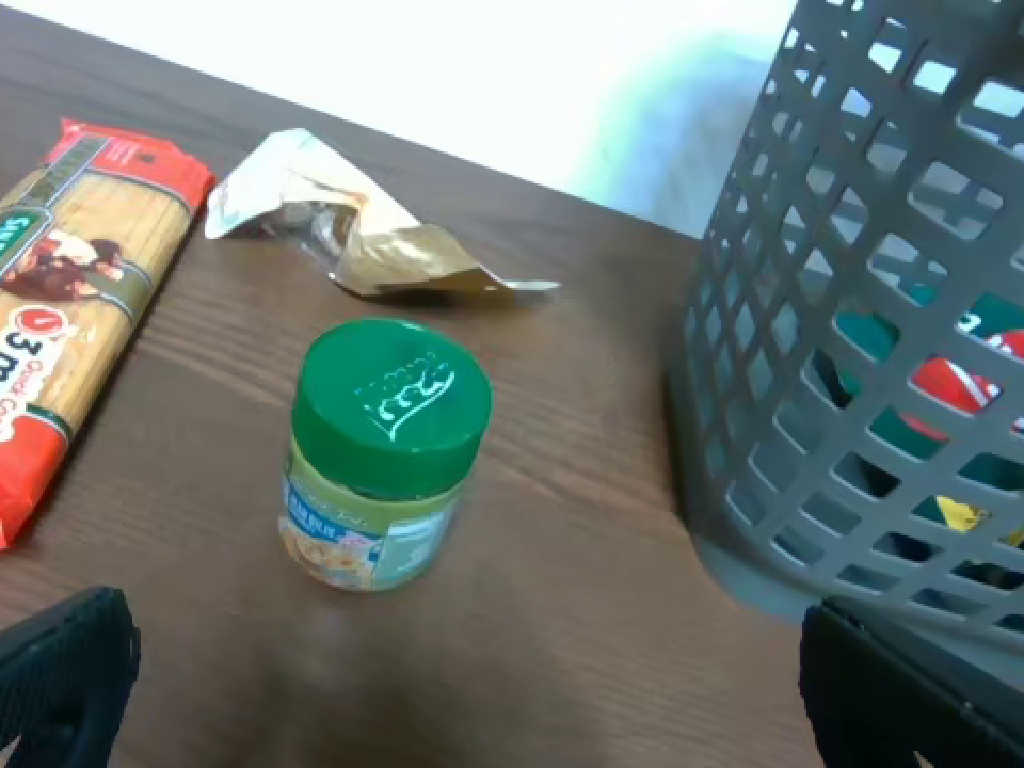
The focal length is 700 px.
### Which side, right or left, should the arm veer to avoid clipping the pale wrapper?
right

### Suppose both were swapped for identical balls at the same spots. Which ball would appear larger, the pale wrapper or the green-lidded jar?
the green-lidded jar

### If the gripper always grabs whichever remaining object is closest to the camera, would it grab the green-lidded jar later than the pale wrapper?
no

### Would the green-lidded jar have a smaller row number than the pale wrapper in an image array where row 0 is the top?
no

